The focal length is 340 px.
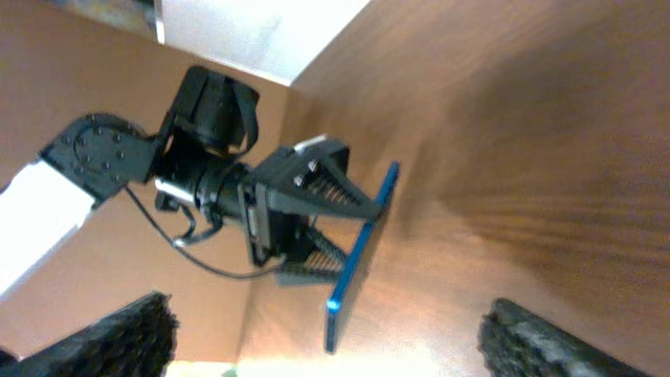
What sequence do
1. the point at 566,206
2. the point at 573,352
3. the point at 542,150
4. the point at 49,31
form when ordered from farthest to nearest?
the point at 49,31
the point at 542,150
the point at 566,206
the point at 573,352

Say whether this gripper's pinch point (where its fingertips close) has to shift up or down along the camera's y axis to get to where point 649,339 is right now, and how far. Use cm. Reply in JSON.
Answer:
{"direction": "down", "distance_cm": 4.5}

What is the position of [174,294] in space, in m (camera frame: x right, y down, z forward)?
(-0.419, 0.286, 0.898)

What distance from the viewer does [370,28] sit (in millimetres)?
592

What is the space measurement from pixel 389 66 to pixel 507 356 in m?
0.47

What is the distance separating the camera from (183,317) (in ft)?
2.97

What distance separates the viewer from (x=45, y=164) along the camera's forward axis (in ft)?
0.81

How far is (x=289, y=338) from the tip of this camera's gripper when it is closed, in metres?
0.59

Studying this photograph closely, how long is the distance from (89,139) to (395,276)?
314 millimetres

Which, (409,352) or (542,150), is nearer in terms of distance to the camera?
(542,150)

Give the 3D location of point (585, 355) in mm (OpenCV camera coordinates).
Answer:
(46, 31, 61)

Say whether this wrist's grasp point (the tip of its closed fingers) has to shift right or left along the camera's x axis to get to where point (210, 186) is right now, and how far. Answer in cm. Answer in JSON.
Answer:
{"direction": "left", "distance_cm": 10.1}

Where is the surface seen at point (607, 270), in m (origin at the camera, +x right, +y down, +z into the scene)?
(0.164, 0.050, 0.200)

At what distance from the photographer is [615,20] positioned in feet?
0.74

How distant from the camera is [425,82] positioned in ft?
1.34

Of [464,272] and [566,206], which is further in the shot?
[464,272]

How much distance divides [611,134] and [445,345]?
20.7 cm

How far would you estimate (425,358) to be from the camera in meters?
0.32

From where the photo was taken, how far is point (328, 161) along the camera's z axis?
26.1 centimetres

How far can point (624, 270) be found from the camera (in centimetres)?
19.3

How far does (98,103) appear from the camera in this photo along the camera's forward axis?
842 millimetres

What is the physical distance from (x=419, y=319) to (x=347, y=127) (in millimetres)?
355

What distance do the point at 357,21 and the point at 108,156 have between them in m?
0.54

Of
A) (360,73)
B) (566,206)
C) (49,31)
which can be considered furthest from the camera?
(49,31)

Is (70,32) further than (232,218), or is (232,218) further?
(70,32)

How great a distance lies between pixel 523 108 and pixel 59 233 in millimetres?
379

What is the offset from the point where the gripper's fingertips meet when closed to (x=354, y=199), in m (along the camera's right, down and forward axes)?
(0.017, -0.026, 0.162)
